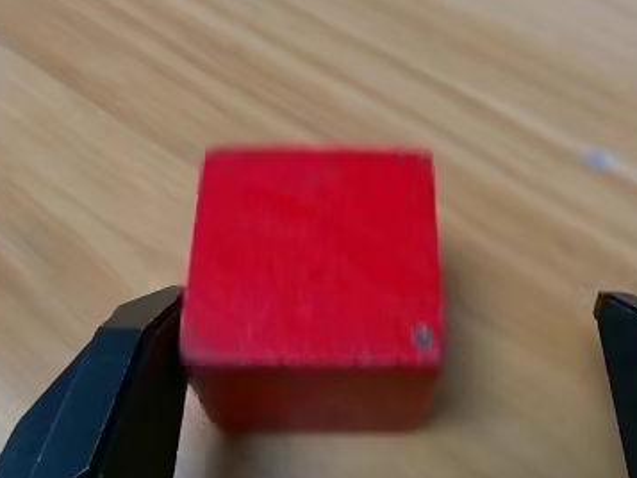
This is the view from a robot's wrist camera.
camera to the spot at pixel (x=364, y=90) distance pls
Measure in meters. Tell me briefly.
Approximately 0.179 meters.
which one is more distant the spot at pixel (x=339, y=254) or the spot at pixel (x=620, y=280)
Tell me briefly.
The more distant is the spot at pixel (x=620, y=280).
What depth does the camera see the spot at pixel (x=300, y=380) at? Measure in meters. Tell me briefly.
Roughly 0.109 meters.
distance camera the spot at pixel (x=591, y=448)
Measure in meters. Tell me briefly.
0.128 meters, roughly.
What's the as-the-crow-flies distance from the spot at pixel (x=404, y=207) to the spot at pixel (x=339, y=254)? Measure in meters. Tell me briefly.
Roughly 0.014 meters.
